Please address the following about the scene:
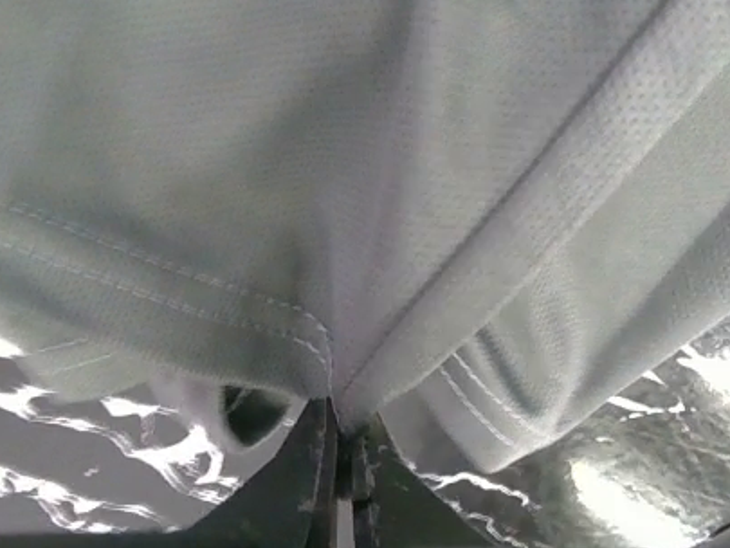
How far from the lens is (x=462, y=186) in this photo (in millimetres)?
143

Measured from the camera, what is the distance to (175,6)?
5.25 inches

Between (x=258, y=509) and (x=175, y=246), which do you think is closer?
(x=258, y=509)

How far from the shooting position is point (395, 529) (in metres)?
0.080

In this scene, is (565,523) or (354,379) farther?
(565,523)

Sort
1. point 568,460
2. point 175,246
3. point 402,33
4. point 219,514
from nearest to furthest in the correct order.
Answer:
point 219,514, point 402,33, point 175,246, point 568,460

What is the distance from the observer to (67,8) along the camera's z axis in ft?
0.447

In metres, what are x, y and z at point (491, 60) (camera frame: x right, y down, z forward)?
(0.023, -0.039, 0.132)

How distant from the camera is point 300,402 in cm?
17.8

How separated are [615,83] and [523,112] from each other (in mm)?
17

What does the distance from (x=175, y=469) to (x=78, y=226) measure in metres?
0.083

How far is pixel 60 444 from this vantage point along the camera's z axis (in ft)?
0.676

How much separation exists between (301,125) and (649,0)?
0.218 ft

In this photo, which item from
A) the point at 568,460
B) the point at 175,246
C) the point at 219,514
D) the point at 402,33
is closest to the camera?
the point at 219,514

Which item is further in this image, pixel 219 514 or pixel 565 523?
pixel 565 523

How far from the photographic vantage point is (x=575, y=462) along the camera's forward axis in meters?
0.185

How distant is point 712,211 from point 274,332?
3.92 inches

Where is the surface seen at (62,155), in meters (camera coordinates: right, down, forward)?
(-0.065, -0.025, 0.153)

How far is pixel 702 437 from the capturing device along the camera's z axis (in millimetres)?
175

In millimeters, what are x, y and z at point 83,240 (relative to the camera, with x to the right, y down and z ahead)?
(-65, -8, 163)

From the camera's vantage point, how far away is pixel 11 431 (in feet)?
0.676

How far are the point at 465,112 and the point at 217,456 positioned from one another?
0.403ft

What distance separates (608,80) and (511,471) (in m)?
0.107
